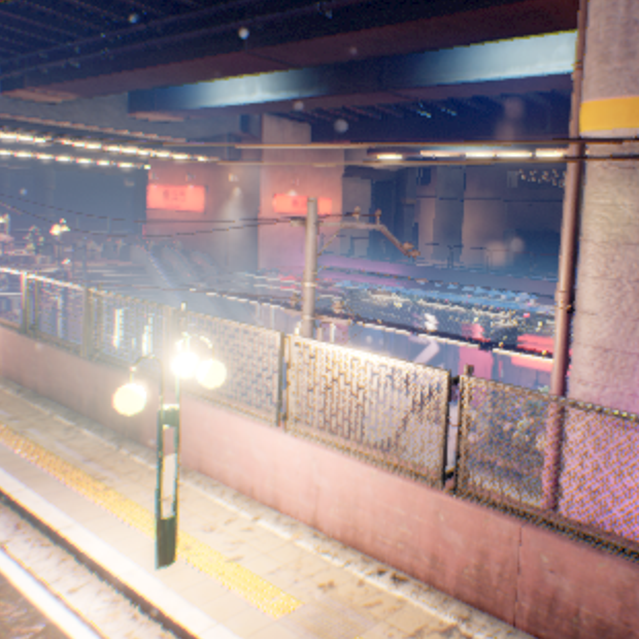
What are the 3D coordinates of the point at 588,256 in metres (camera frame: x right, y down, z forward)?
(2.99, -0.70, 6.85)

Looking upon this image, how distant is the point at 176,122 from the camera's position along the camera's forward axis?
34855 mm

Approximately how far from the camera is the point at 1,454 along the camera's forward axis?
1053 cm

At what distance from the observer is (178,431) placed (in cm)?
721

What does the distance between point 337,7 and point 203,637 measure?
1297 cm

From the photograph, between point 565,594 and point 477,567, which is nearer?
point 565,594

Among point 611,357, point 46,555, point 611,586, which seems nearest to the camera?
point 611,586

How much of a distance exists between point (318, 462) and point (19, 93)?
87.7ft

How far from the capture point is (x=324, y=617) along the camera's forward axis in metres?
6.36

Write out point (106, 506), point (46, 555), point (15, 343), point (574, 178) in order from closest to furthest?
point (574, 178) < point (46, 555) < point (106, 506) < point (15, 343)

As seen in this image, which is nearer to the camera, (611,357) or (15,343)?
(611,357)

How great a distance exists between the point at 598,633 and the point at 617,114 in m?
4.95

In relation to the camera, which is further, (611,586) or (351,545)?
(351,545)

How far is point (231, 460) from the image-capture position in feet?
29.9

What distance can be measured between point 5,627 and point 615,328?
652cm

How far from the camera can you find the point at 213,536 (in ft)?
26.1

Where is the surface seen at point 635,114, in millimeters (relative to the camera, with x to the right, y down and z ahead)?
(3267, -2118, 6218)

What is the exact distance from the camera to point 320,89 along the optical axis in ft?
76.7

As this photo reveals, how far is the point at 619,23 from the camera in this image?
626cm

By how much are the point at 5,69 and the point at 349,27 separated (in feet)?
65.7

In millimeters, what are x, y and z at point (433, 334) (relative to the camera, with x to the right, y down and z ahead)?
(3306, 391, 18172)

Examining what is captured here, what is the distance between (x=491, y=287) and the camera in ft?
106

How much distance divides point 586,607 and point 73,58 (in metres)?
24.3
